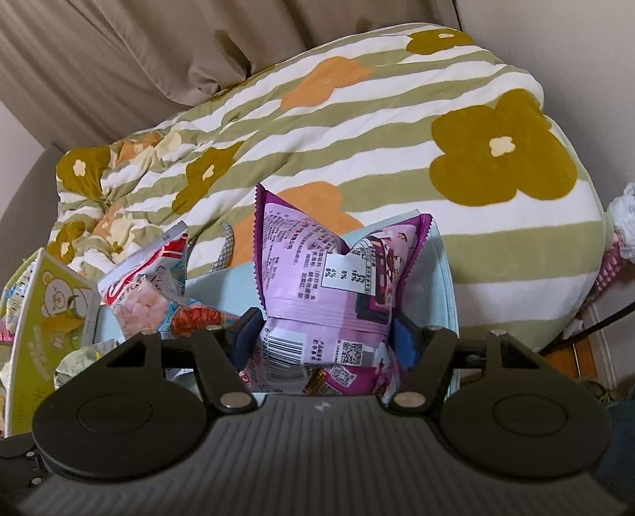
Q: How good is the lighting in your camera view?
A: The light is soft and a bit dim, but the main objects are still easy to make out.
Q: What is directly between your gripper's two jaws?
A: A purple plastic package with printed labels
Q: Depth check: which is nearer the camera, the spot at pixel 90,227 or the spot at pixel 275,146?
A: The spot at pixel 275,146
Q: Which of the spot at pixel 346,60 or the purple bag at 330,269 is the shorter distance from the camera?
A: The purple bag at 330,269
Q: distance from the purple bag at 330,269 to the spot at pixel 275,146?
A: 600 mm
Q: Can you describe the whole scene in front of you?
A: A bed with a striped, flower-patterned cover stands against a wall, with a beige curtain behind it. In front of it are several packages, some in a light blue container, and a yellow-green box with a cartoon bear sits off to the left. The dark gripper fills the bottom of the view.
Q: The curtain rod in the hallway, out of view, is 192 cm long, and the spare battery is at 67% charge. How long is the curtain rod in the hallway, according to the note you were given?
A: The note says the hallway curtain rod is 192 cm long.
